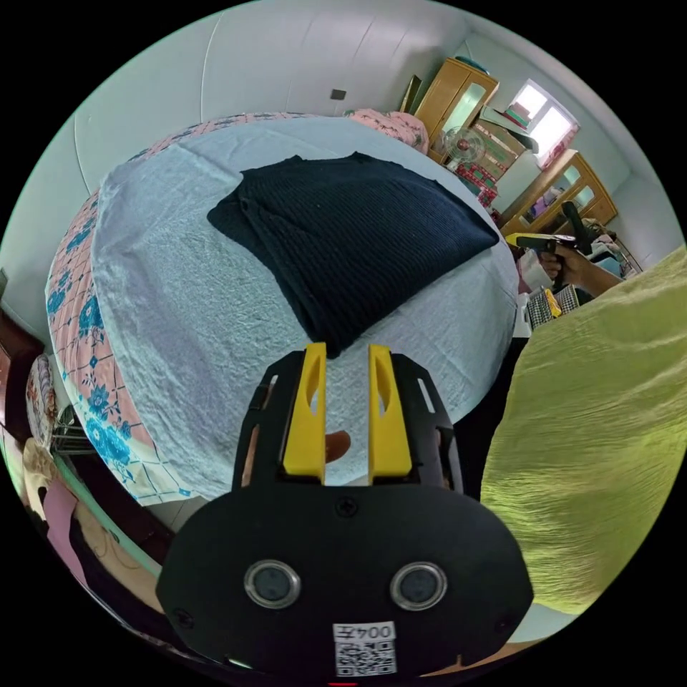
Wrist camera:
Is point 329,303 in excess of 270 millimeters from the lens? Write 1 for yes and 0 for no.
0
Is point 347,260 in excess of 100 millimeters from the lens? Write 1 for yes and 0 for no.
1
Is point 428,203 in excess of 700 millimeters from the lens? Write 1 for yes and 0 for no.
0
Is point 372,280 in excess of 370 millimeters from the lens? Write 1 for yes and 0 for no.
0
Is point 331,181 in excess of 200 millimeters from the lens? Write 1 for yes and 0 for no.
1
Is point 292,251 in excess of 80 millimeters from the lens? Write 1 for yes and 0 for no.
1
